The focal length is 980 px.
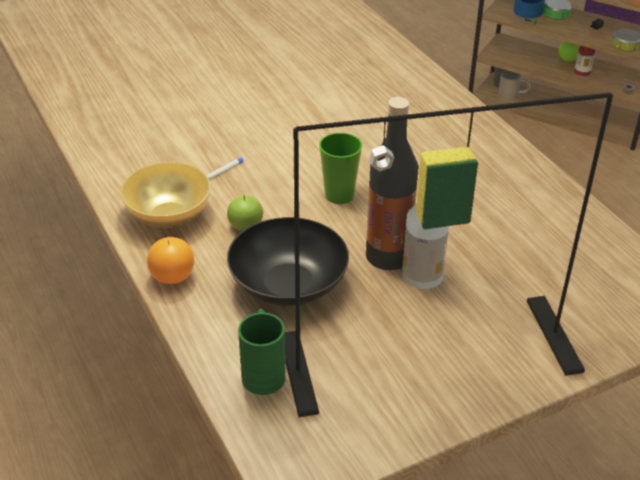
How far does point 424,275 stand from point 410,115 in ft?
1.445

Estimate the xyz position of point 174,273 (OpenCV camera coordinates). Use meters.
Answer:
(-0.230, 0.053, 1.549)

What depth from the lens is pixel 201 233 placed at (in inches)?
66.36

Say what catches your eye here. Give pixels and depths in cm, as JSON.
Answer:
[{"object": "nut", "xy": [378, 154], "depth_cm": 119.3}, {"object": "cup", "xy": [340, 165], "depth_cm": 168.2}]

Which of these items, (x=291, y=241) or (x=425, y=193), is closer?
(x=425, y=193)

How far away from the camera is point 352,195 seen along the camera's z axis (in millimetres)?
1751

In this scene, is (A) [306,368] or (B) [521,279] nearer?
(A) [306,368]

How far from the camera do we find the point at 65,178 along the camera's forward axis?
2.942m

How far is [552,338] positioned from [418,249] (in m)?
0.244

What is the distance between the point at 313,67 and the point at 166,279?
0.738m

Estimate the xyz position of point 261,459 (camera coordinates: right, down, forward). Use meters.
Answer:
(-0.079, 0.297, 1.327)

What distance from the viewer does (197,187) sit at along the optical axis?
173.5cm

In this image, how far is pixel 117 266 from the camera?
2.646 meters

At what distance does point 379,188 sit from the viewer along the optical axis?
1.517m

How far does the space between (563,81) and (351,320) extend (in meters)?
1.819

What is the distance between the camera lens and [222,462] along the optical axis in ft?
7.088

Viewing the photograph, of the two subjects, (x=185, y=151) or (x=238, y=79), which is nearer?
(x=185, y=151)

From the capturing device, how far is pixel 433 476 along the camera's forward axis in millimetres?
2136
